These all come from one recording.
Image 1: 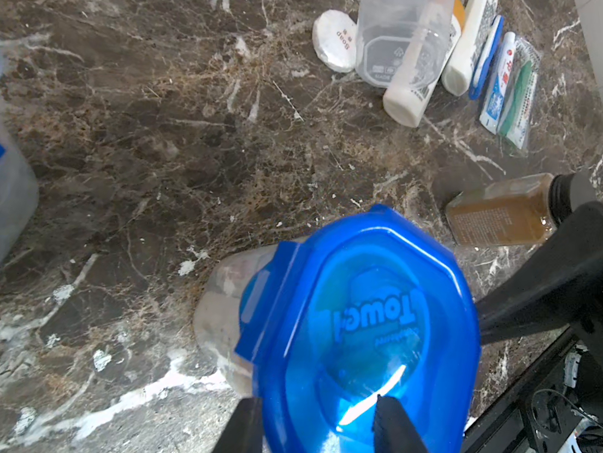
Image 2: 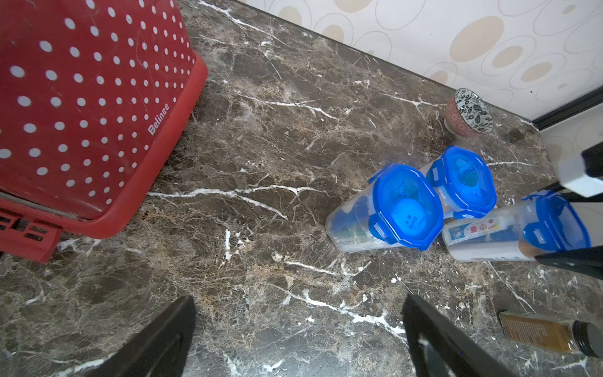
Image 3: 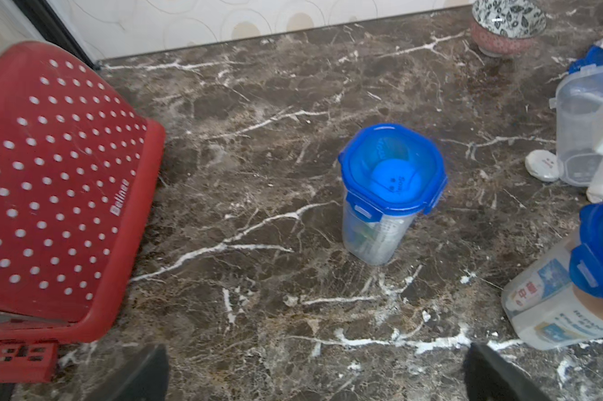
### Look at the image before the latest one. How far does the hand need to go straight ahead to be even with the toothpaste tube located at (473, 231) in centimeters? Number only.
21.6

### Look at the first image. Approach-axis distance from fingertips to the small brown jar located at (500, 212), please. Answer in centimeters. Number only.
20.3

